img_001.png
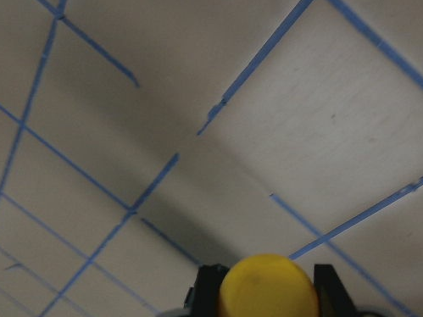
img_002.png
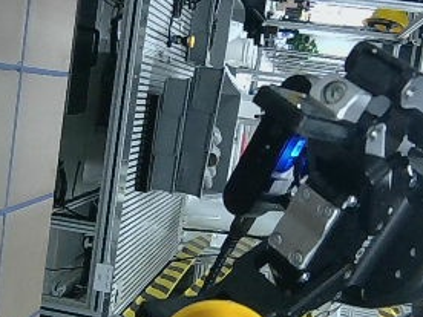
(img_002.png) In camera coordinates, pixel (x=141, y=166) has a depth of one hundred ninety-seven centimetres.
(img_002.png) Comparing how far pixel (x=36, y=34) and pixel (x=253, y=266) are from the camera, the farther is pixel (x=36, y=34).
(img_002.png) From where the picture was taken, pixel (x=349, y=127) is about twenty-six centimetres away.
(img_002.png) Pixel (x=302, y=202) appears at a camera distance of twenty-nine centimetres.
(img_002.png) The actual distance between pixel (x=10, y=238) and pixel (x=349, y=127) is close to one hundred three centimetres.
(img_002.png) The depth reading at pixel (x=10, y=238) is one hundred twenty centimetres.
